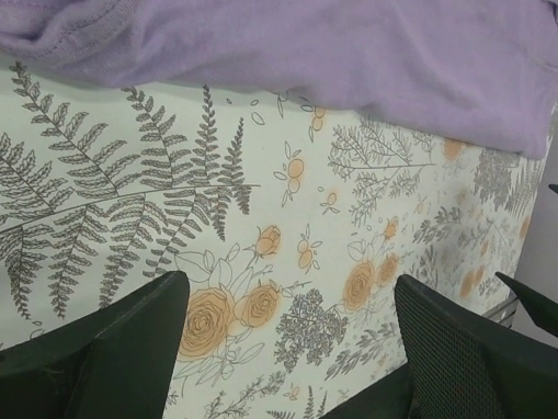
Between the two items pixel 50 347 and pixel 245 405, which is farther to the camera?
pixel 245 405

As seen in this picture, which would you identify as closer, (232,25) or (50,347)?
(50,347)

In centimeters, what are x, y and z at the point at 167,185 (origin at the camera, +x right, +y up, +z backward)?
(-4.8, 1.0, -18.8)

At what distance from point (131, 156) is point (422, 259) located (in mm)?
308

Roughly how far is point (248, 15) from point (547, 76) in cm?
48.5

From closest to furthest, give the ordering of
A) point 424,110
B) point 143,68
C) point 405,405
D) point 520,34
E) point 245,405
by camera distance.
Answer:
point 143,68 → point 245,405 → point 424,110 → point 520,34 → point 405,405

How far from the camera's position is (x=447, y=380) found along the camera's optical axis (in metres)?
0.095

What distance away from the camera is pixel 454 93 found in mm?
338

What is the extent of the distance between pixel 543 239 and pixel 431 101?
51.0 cm

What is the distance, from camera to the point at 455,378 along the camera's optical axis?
0.091 meters

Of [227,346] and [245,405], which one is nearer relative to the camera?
[227,346]

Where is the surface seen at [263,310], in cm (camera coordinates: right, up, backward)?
(-0.9, -6.0, -25.4)

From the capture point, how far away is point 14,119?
0.142m

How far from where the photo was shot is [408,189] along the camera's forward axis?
348 millimetres

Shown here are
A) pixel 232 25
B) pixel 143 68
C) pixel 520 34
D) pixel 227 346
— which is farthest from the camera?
pixel 520 34

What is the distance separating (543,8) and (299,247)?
42.1 centimetres

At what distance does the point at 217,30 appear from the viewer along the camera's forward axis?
16.8 cm

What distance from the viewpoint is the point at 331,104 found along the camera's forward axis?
246mm

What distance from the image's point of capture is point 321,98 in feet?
0.769

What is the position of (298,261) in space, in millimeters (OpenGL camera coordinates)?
(12, -33, -267)

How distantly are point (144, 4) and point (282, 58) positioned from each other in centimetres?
6.4

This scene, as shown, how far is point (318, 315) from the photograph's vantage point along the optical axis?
0.297m

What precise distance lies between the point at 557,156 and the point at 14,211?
2.460 feet
